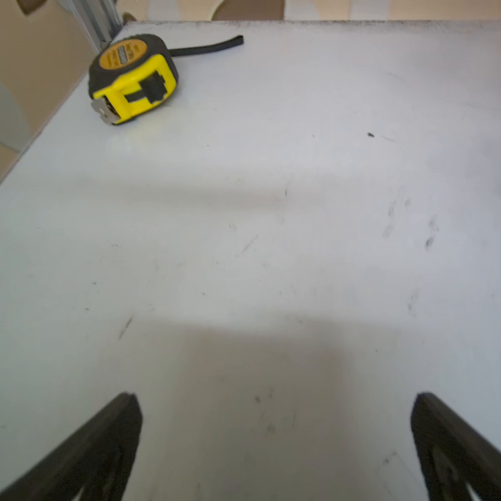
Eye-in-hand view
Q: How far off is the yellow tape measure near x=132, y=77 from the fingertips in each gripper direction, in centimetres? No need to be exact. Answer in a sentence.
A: Shift 11 centimeters left, 10 centimeters up and 19 centimeters forward.
